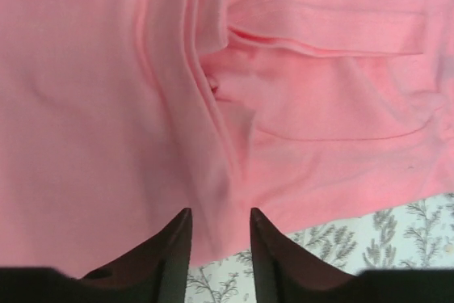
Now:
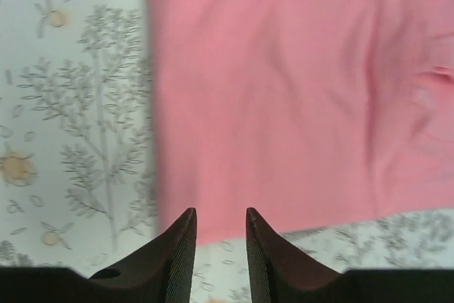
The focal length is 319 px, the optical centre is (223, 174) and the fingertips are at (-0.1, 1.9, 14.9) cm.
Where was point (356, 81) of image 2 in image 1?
[133, 76]
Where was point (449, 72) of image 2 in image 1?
[283, 42]
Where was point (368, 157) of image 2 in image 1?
[187, 183]
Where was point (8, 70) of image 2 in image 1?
out of view
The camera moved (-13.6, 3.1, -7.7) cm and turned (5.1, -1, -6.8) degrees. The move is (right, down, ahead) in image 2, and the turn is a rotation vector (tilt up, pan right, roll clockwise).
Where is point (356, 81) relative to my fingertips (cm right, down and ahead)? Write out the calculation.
Match in image 1: (133, 76)
Lens distortion: small
With the camera's turn undone = (133, 76) rotated by (-5.1, 1, 6.8) degrees = (151, 97)
Disparity in x = 151 - 356 = -205 px
Pixels from centre = 151 - 223 = -72 px
Depth = (focal length * move right - pixels from centre * move ahead) / disparity = (319 * (-13.6) - (-72) * (-7.7)) / (-205) = (-4338.4 - 554.4) / (-205) = -4892.8 / (-205) = 23.9 cm
Right of the camera = (x - centre x) * depth / focal length = (356 - 223) * 23.9 / 319 = 10.0 cm
Down from the camera = (y - centre y) * depth / focal length = (81 - 174) * 23.9 / 319 = -7.0 cm
From the fingertips = (right, down, depth) - fingertips = (10.0, -7.0, 23.9) - (-0.1, 1.9, 14.9) = (10.1, -8.9, 9.0) cm
If I closed now, would that point be between the fingertips? no
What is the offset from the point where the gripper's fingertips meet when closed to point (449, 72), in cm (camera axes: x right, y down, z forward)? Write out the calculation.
Match in image 1: (283, 42)
Lens distortion: small
With the camera's turn undone = (283, 42) rotated by (-5.1, 1, 6.8) degrees = (300, 82)
Disparity in x = 300 - 449 = -149 px
Pixels from centre = 300 - 223 = 77 px
Depth = (focal length * move right - pixels from centre * move ahead) / disparity = (319 * (-13.6) - 77 * (-7.7)) / (-149) = (-4338.4 - (-592.9)) / (-149) = -3745.5 / (-149) = 25.1 cm
Right of the camera ~ 18.1 cm
Down from the camera ~ -8.2 cm
From the fingertips = (right, down, depth) - fingertips = (18.1, -8.2, 25.1) - (-0.1, 1.9, 14.9) = (18.2, -10.1, 10.2) cm
If I closed now, would that point be between the fingertips? no
